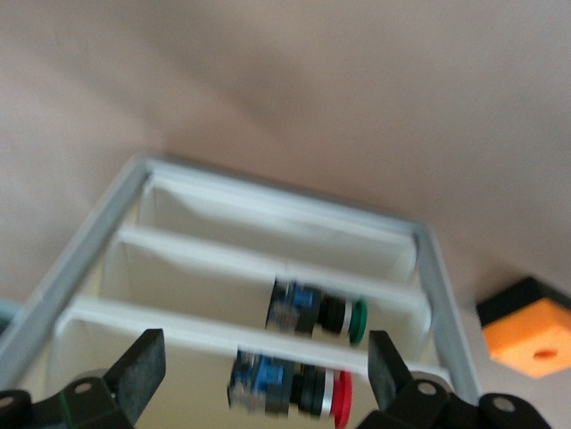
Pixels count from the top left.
How far in front of the end effector tip, along its axis, is the white drawer lip located at <22, 340> (millimetres)? Digits only.
Answer:
19
Compared with the jaws, is the white drawer lip located at <22, 340> on the left or the right?
Answer:
left
